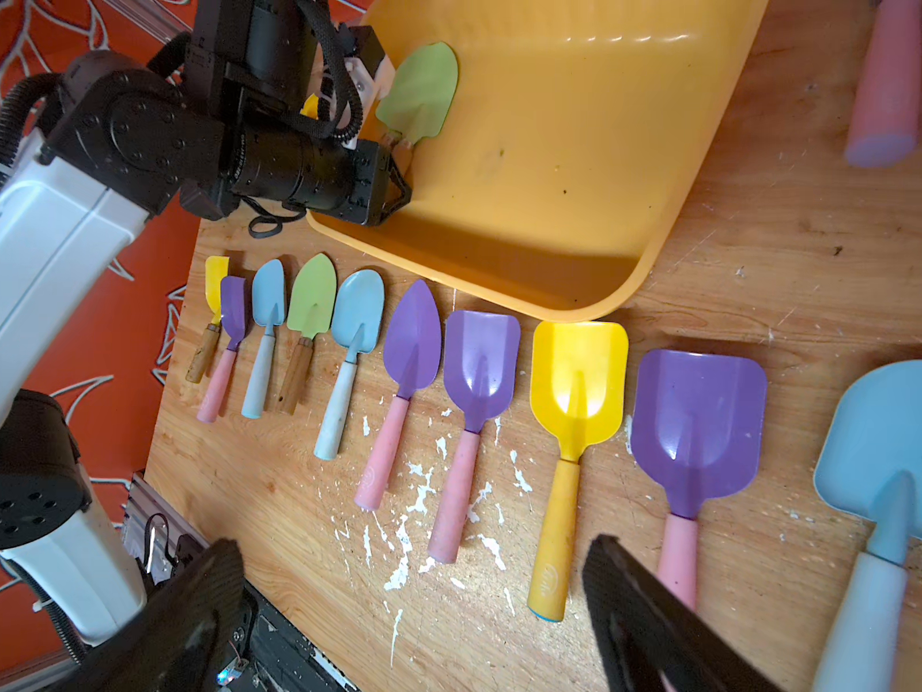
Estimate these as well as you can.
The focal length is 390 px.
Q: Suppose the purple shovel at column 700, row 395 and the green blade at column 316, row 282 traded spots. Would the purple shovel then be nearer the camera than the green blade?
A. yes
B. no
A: B. no
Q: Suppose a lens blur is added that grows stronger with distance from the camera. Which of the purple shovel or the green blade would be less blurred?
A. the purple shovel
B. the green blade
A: A. the purple shovel
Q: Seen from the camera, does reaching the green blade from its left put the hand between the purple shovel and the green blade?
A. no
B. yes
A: A. no
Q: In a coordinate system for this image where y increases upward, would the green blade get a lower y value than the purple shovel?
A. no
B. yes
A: A. no
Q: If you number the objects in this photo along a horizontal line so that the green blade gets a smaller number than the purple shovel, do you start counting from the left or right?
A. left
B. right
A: A. left
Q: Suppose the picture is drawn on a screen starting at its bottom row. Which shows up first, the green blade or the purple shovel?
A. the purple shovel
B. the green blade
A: A. the purple shovel
